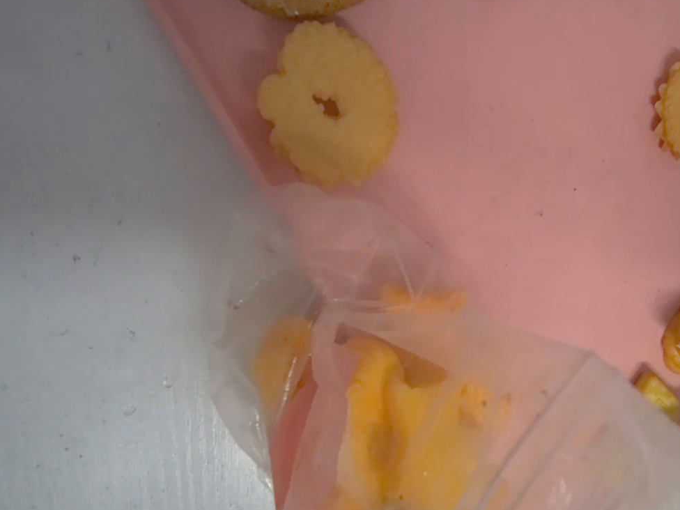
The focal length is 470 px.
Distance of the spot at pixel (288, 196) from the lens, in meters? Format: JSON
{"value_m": 0.159}
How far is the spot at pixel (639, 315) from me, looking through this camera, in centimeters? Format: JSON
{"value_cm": 20.6}
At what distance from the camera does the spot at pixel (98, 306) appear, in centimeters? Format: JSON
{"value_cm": 15.9}
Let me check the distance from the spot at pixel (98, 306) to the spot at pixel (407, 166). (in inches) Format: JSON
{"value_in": 4.1}
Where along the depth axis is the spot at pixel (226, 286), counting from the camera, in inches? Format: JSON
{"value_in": 6.5}
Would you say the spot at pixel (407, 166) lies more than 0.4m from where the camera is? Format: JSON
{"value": false}
